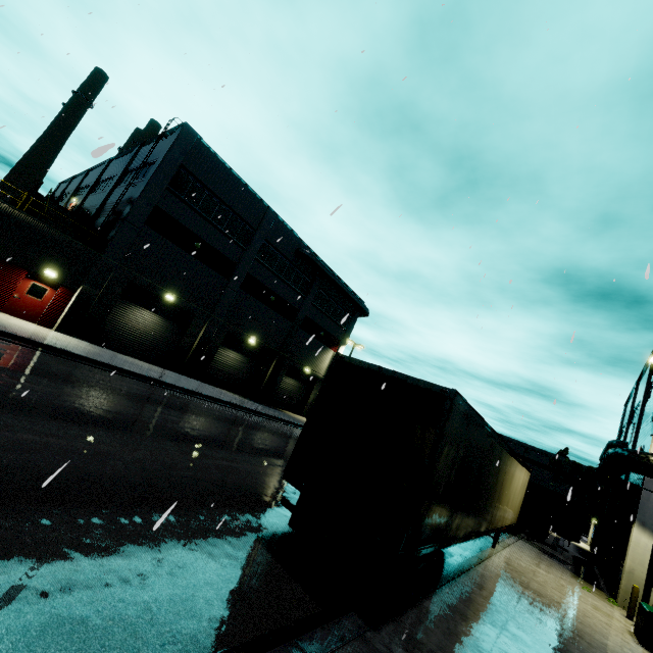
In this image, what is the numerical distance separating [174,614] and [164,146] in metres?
25.9

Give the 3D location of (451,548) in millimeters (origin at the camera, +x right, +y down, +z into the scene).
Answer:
(4573, 8119, 11945)

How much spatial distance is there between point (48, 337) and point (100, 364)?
9.67ft

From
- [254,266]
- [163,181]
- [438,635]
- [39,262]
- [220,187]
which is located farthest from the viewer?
[254,266]

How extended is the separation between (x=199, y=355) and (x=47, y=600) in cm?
2241

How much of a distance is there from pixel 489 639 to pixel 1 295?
23.2 m

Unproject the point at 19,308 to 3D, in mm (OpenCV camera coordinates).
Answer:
(-16052, -935, 17094)

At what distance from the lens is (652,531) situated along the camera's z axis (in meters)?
13.8

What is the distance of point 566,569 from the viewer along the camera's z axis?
16375mm

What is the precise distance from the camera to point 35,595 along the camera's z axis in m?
3.37

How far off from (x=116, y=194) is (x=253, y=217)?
10.0 m

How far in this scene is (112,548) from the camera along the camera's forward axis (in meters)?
4.49

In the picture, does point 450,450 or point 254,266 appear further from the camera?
point 254,266

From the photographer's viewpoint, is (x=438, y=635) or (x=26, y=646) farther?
(x=438, y=635)

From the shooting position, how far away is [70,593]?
3564 millimetres

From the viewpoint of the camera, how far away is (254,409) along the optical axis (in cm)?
2302

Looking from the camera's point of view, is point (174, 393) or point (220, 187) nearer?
point (174, 393)

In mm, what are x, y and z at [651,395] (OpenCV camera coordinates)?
(21104, 4473, 21203)

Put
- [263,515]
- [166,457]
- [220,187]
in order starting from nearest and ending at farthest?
1. [263,515]
2. [166,457]
3. [220,187]

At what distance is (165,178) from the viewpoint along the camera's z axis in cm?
2072

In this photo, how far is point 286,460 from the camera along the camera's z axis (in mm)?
13820

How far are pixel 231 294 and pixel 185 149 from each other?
10.2 meters

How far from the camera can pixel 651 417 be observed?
16.7 meters
